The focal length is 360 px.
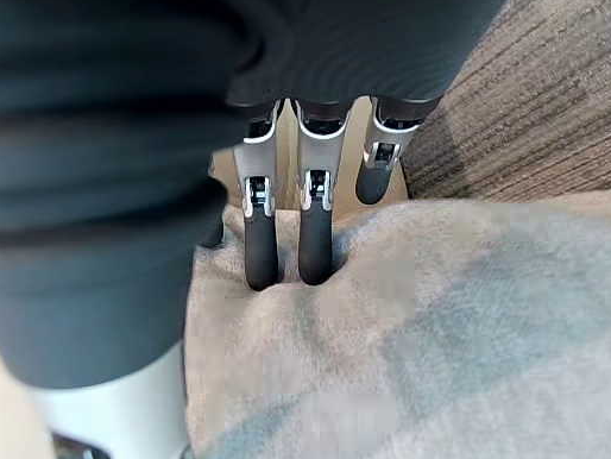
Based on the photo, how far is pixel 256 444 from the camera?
0.08m

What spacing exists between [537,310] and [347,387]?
4.8 cm

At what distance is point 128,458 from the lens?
58 mm

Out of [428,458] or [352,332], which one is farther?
[352,332]

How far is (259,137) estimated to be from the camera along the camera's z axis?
12.3cm

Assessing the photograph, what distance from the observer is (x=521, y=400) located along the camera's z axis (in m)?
0.07

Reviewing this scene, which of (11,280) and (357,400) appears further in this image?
(357,400)

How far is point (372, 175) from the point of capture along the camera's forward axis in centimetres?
15.3

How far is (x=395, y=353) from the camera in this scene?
0.09 meters

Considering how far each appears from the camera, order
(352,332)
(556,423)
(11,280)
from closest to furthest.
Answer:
(11,280) → (556,423) → (352,332)

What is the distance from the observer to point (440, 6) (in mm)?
59

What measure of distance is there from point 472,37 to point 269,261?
10.7 cm

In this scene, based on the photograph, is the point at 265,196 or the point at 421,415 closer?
the point at 421,415

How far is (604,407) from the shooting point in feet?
0.22

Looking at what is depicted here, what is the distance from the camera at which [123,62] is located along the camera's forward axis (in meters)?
0.04

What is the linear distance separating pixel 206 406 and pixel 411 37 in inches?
3.83

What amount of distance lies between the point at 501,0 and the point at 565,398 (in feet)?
0.24

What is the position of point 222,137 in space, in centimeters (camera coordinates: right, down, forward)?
(-1.2, -1.4, 5.4)

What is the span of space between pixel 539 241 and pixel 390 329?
4.5cm

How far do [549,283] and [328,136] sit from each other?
0.264ft

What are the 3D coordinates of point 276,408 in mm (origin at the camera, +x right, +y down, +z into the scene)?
(-7, 44, 87)

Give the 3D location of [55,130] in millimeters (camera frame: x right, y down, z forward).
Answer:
(-27, -11, 38)

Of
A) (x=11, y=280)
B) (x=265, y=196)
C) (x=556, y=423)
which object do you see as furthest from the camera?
(x=265, y=196)
